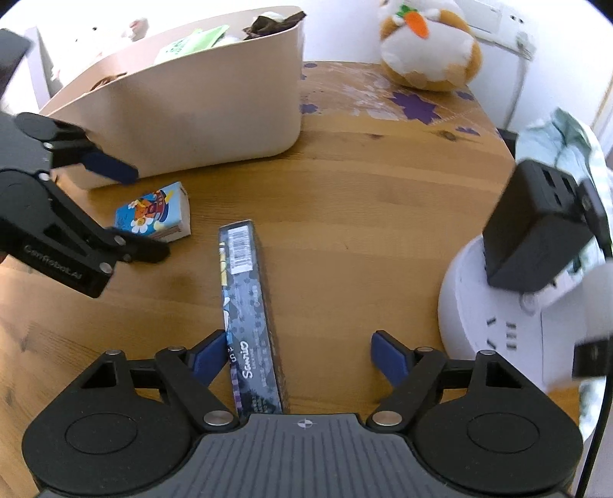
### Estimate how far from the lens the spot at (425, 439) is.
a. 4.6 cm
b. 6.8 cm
a

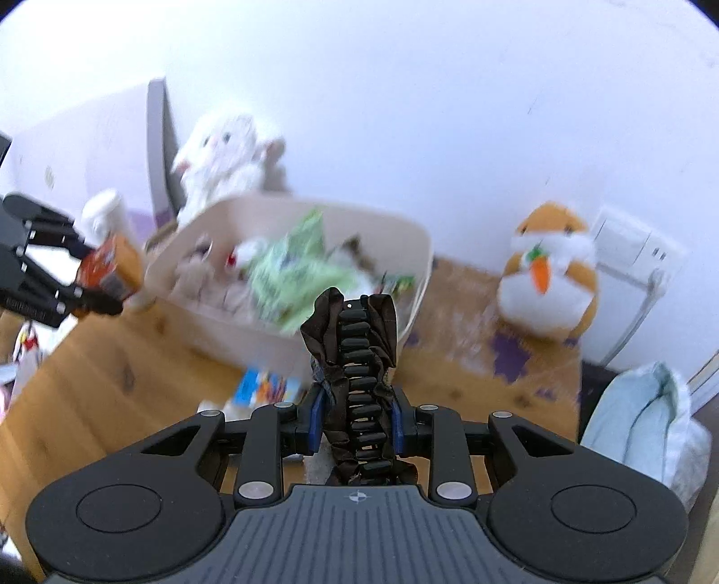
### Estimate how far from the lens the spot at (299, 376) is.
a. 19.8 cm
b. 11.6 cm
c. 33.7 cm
c

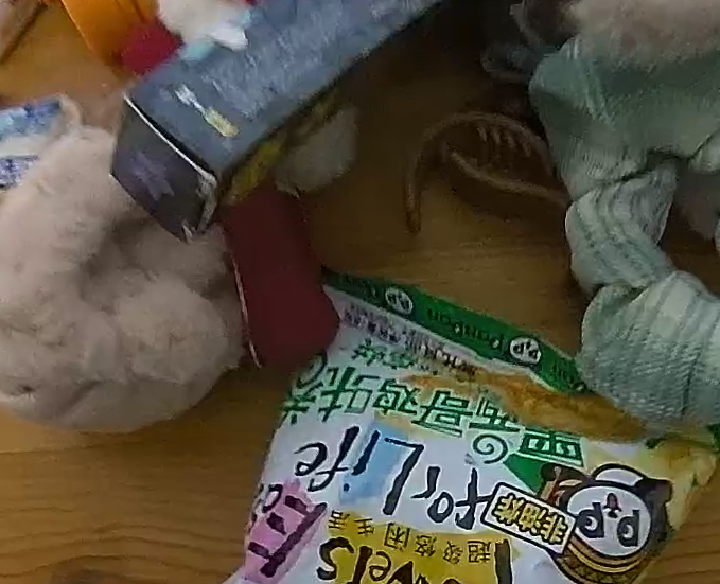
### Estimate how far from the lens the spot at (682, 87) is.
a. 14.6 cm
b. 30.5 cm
a

